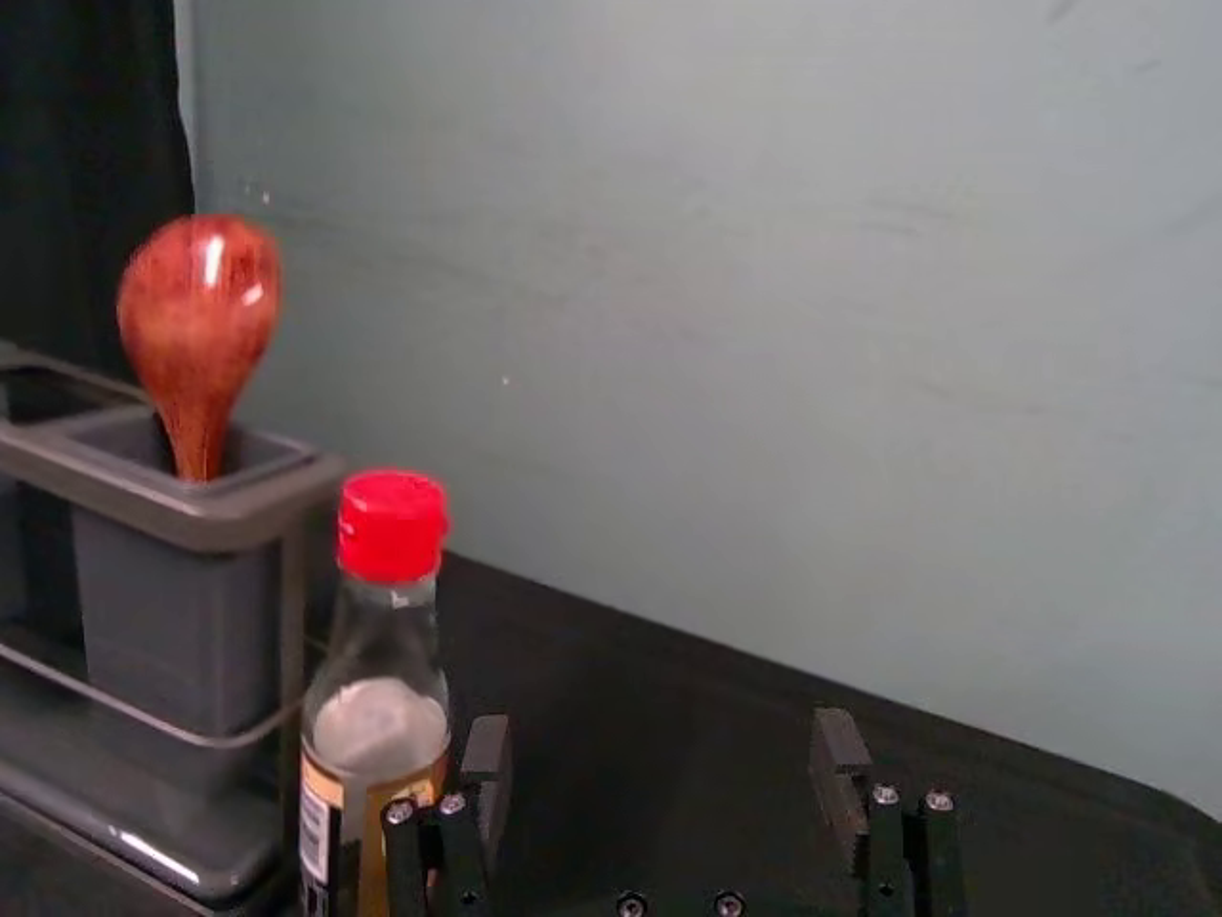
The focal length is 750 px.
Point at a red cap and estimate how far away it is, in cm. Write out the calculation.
Pixel: (392, 511)
Edge pixels: (393, 470), (393, 581)
Size in pixels = 581 - 470 = 111 px
True size ~ 3.2 cm
Distance = focal length * true size / size in pixels = 750 * 3.2 / 111 = 21.6 cm
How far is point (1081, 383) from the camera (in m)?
0.625
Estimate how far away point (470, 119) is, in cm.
73.3
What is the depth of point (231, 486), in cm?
21.8
